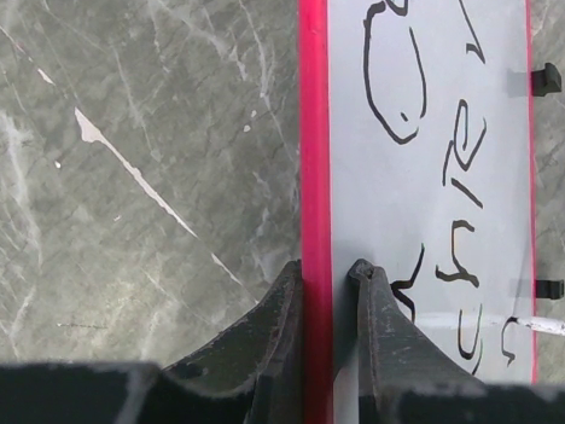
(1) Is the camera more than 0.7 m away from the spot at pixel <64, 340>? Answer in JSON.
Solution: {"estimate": false}
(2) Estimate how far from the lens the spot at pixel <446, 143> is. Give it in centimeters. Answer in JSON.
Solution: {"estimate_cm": 20.1}
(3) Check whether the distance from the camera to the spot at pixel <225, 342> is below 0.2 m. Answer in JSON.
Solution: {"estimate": true}
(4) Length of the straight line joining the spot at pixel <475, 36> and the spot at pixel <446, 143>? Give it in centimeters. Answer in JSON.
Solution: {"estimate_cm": 7.2}
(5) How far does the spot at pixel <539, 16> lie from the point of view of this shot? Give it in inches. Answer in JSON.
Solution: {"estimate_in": 14.8}
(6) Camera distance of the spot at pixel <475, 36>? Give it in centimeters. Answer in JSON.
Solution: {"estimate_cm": 23.7}
